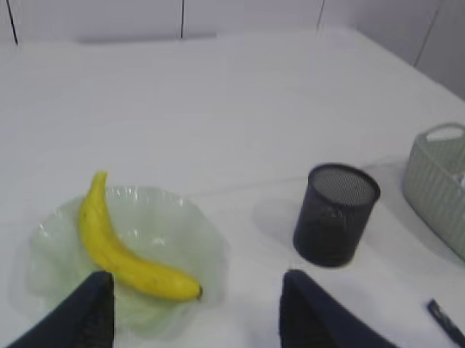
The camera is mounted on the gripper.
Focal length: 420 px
Q1. What would you say the width of the pen holder near x=335, y=216 is? Use cm. Leave out the unit.
A1. 7.7

Q2. Camera distance of the pen holder near x=335, y=216? Use cm. Leave out the unit.
A2. 49.2

Q3. Give the true size of the pen holder near x=335, y=216 along its longest axis. Use cm. Leave out the unit.
A3. 13.0

Q4. Camera-to-plate near x=52, y=256 range? Use cm. Leave out the unit.
A4. 48.4

